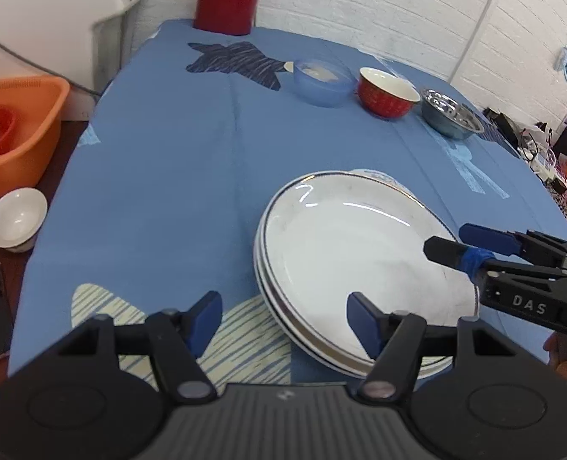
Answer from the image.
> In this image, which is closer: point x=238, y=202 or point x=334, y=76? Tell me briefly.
Point x=238, y=202 is in front.
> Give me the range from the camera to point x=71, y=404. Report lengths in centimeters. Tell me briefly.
The camera is 4.7 centimetres from point x=71, y=404.
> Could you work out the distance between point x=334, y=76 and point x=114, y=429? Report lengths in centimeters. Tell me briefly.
About 59.3 centimetres.
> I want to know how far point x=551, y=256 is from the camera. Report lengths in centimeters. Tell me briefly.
17.9 centimetres or so.
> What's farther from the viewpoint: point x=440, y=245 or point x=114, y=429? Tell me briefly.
Looks like point x=440, y=245.
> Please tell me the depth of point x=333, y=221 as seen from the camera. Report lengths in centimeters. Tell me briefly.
It's about 25.1 centimetres away.
